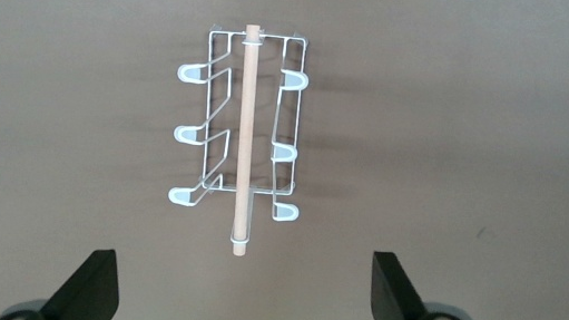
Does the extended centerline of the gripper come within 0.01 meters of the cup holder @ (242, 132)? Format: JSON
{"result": false}

